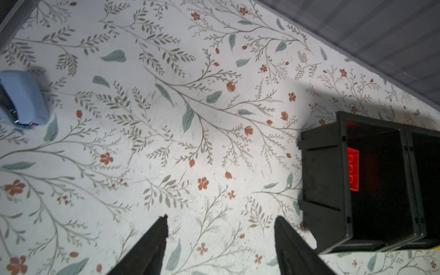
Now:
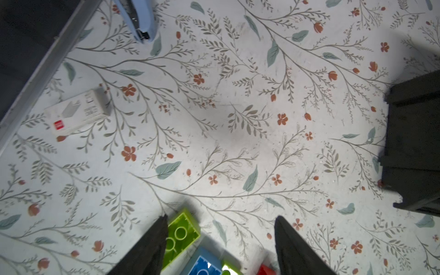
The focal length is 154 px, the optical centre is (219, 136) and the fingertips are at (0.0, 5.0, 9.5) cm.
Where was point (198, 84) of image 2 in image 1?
[106, 164]
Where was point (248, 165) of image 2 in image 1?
[170, 241]
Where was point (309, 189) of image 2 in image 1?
[236, 250]
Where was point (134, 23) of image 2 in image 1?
[12, 115]
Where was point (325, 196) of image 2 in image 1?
[253, 252]
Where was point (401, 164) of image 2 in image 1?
[317, 203]
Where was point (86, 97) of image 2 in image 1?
out of view
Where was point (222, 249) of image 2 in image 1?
out of view
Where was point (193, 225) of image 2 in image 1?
out of view
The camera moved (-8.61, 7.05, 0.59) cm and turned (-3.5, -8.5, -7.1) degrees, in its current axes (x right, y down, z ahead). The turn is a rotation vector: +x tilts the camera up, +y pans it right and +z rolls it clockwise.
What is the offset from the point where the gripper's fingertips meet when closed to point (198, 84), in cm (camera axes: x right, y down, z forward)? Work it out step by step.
Match in image 1: (106, 164)
Lens distortion: small
Without the rotation = (106, 164) rotated by (3.5, 8.5, 7.1) degrees = (137, 141)
Shift in x = 137 − 198 = -61 px
Pixels from centre = 137 − 219 = -82 px
Depth = (focal length × move right − pixels from centre × move ahead) / shift = (154 × (-8.61) − (-82) × 0.59) / (-61) = (-1325.94 − (-48.38)) / (-61) = -1277.56 / (-61) = 20.9 cm
Right of the camera ≈ -2.8 cm
Down from the camera ≈ -6.7 cm
Offset = (right, down, depth) − fingertips = (-2.8, -6.7, 20.9) − (0.0, 5.0, 9.5) = (-2.8, -11.7, 11.4) cm
If I closed now, would that point be between the fingertips? no
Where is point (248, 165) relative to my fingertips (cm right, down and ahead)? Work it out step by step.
Match in image 1: (170, 241)
Lens distortion: small
Without the rotation = (170, 241) rotated by (3.5, 8.5, 7.1) degrees = (185, 219)
Shift in x = 185 − 248 = -63 px
Pixels from centre = 185 − 219 = -34 px
Depth = (focal length × move right − pixels from centre × move ahead) / shift = (154 × (-8.61) − (-34) × 0.59) / (-63) = (-1325.94 − (-20.06)) / (-63) = -1305.88 / (-63) = 20.7 cm
Right of the camera ≈ 3.9 cm
Down from the camera ≈ 3.6 cm
Offset = (right, down, depth) − fingertips = (3.9, 3.6, 20.7) − (0.0, 5.0, 9.5) = (3.9, -1.4, 11.2) cm
If I closed now, would that point be between the fingertips? no
